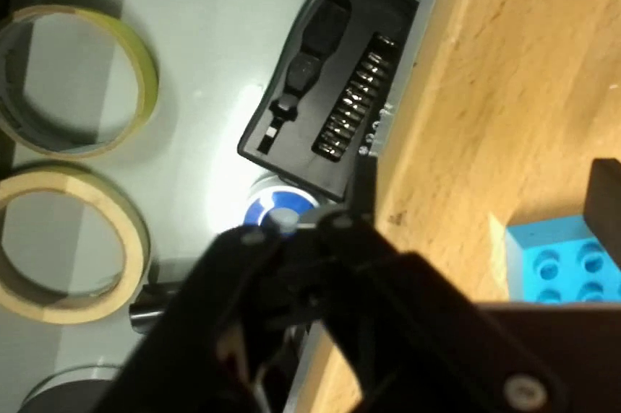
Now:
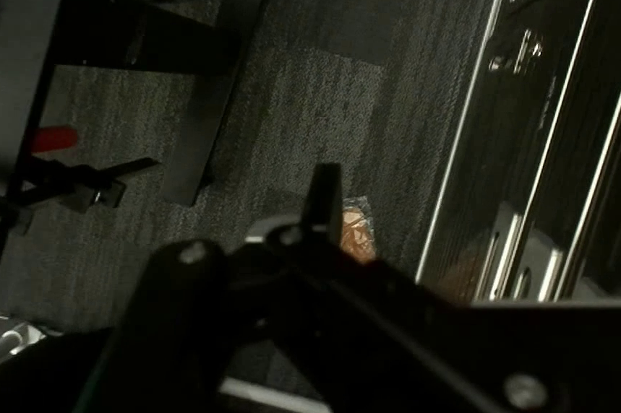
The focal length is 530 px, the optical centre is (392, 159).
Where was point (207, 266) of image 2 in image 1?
on the gripper
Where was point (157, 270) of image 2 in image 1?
on the gripper
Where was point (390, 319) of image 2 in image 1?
on the gripper
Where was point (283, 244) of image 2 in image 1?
on the gripper
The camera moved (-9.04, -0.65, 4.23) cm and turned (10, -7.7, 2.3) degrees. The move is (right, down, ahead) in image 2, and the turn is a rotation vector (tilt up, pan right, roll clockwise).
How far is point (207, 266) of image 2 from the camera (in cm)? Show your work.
Match in image 1: it moves with the camera, so can't triangulate
Depth ≈ 10.2 cm
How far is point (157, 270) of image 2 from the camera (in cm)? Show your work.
Match in image 1: it moves with the camera, so can't triangulate
Depth ≈ 10.1 cm
